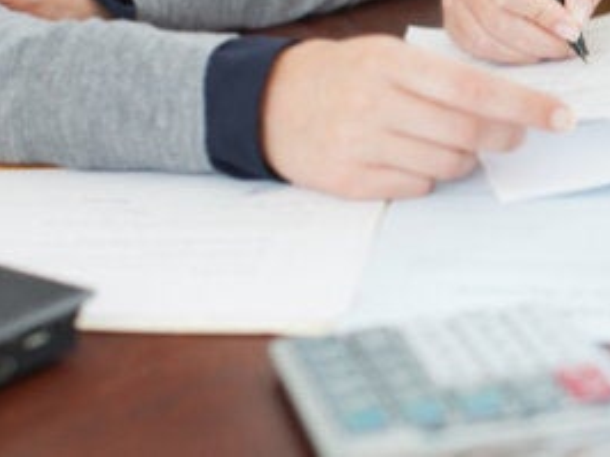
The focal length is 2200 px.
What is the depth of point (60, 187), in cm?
98.6
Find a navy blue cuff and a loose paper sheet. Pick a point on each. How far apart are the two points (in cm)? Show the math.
Navy blue cuff: at (239, 104), depth: about 97.6 cm
Loose paper sheet: at (154, 242), depth: about 92.6 cm
Offset in the image plane: about 6.4 cm
Depth offset = 97.6 - 92.6 = 5.0 cm
Total distance = sqrt(offset in the image plane^2 + depth offset^2) = sqrt(6.4^2 + 5.0^2) = 8.1 cm
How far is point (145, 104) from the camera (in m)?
0.984
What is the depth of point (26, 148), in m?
0.997
